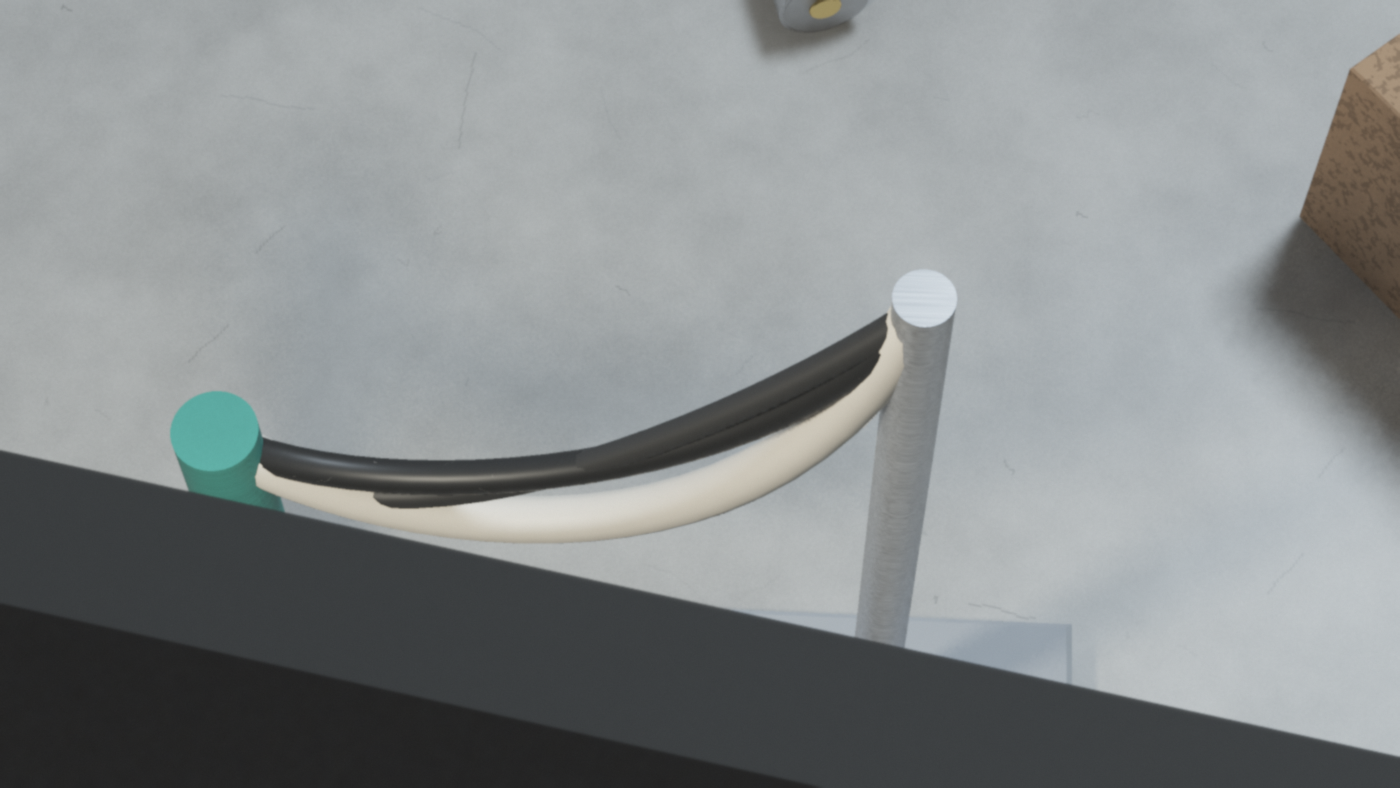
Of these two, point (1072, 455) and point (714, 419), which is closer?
point (714, 419)

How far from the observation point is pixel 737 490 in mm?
830

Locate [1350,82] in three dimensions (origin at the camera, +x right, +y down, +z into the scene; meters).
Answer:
(0.206, -0.099, 1.011)

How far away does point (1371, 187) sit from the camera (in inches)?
40.91

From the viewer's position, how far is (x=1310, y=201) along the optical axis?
3.543 feet

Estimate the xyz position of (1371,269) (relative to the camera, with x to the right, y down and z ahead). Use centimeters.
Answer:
(22.5, -4.2, 107.2)

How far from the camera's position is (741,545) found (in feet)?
3.417

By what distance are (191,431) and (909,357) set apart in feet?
0.643

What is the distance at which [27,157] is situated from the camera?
110.6 centimetres

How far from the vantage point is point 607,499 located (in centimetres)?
85.7

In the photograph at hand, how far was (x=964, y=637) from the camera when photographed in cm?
101.1

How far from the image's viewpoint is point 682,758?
38.9 centimetres

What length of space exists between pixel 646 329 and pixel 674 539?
0.078 m

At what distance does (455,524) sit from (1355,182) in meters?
0.352

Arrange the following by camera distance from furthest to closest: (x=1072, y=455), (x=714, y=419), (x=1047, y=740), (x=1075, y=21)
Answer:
(x=1075, y=21), (x=1072, y=455), (x=714, y=419), (x=1047, y=740)

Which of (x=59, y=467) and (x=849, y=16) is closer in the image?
(x=59, y=467)

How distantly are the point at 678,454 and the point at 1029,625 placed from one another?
0.234 meters

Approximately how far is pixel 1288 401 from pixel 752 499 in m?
0.295

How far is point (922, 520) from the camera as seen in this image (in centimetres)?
84.8

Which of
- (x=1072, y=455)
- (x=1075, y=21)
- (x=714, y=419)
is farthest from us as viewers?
(x=1075, y=21)

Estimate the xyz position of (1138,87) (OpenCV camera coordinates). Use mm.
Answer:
(153, -107, 1116)

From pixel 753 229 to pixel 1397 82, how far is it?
8.81 inches

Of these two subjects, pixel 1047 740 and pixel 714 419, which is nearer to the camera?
pixel 1047 740
